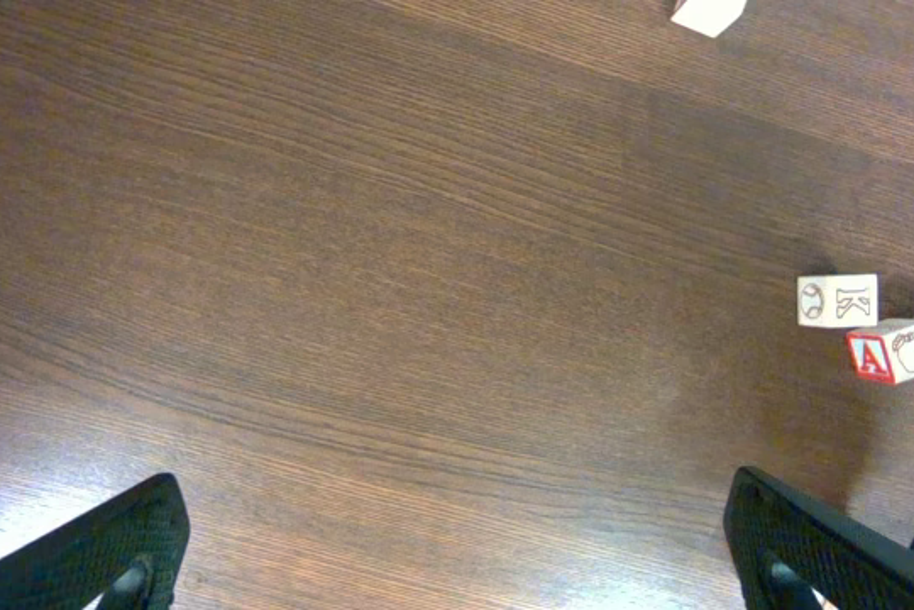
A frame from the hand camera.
Still short of the block at <836, 297> after the jaws advance 9 cm straight ahead? Return a boolean. Answer: True
Is the block at <836, 297> on the gripper's right or left side? Answer: Right.
